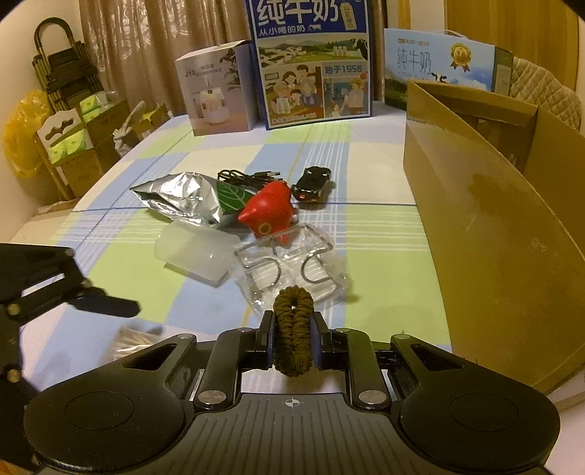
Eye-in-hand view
(1) Okay, the open brown cardboard box at (486, 234) versus the black toy car at (313, 181): which one's closer to the camera?
Solution: The open brown cardboard box
(2) I need to know: is the crinkled silver foil pouch at (179, 199) over 7 inches from the camera? (yes/no)
Solution: Yes
(3) Roughly how far is the black toy car at (313, 181) from the crinkled silver foil pouch at (179, 199) in the actual scene? Answer in inches.
Solution: Roughly 6.2 inches
(4) Calculate the distance from the open brown cardboard box at (486, 234) to point (214, 26). Answer in inches.
Solution: Roughly 61.6 inches
(5) What distance is the checked tablecloth at (380, 227) from the camera at? Answer in inches.
Solution: Roughly 10.5 inches
(6) Of point (221, 154) and point (214, 26), which one is farther from the camera?
Solution: Point (214, 26)
